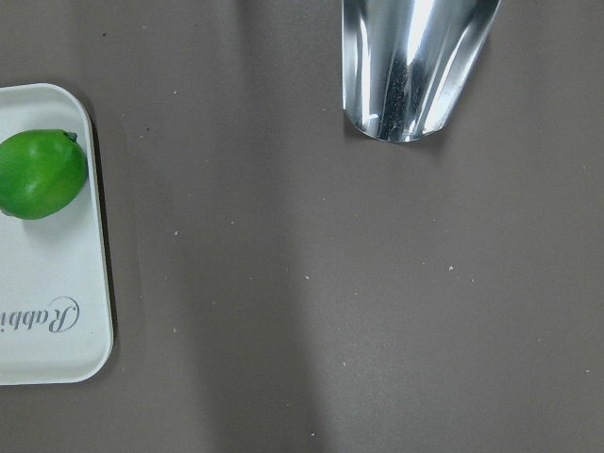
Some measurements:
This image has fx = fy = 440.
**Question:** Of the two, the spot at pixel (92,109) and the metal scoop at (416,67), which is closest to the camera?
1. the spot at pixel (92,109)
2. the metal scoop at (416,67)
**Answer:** 2.

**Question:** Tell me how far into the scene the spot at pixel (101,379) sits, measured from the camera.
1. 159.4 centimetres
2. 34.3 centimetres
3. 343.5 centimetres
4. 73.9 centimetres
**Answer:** 2.

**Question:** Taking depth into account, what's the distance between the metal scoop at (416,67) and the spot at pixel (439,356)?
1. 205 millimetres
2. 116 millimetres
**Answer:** 1.

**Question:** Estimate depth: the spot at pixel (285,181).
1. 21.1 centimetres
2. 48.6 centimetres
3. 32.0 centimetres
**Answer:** 3.

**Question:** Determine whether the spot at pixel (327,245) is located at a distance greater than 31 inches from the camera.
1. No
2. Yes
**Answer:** 1.

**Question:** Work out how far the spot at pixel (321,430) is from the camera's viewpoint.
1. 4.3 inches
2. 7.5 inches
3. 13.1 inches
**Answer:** 3.

